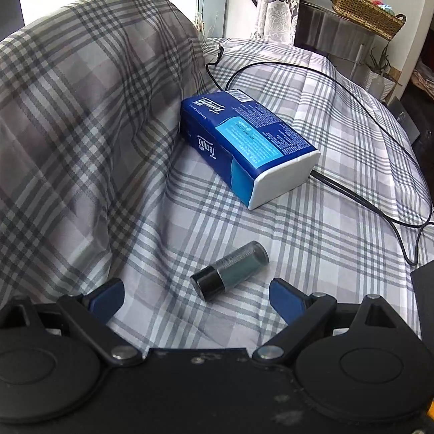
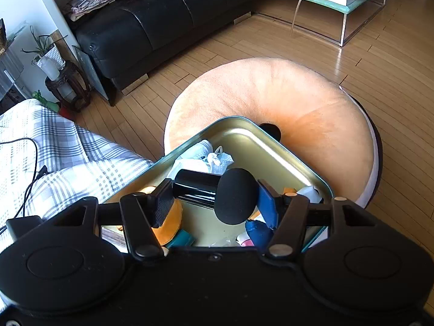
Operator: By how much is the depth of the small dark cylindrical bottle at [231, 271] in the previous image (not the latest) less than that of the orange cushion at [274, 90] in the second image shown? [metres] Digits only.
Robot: 0.171
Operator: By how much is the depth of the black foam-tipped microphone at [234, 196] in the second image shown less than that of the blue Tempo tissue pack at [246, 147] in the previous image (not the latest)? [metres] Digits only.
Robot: 0.116
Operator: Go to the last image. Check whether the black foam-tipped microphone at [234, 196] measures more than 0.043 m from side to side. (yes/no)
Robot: No
